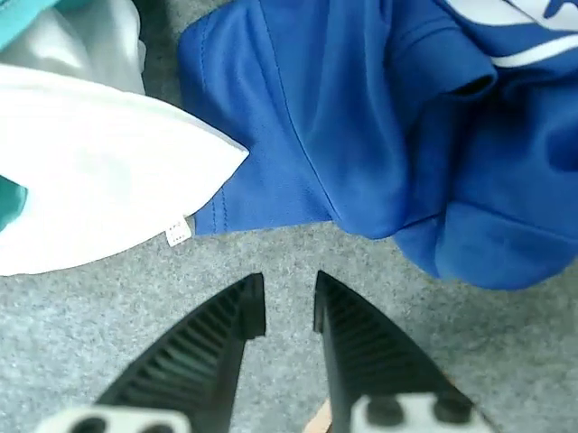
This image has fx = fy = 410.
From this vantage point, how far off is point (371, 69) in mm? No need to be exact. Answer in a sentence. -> The camera is 177 mm from point (371, 69).
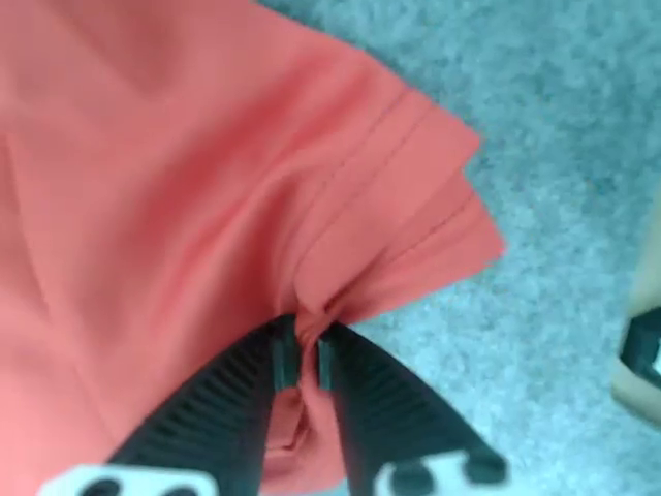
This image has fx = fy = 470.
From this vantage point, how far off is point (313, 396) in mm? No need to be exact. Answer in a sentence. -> The camera is 124 mm from point (313, 396).
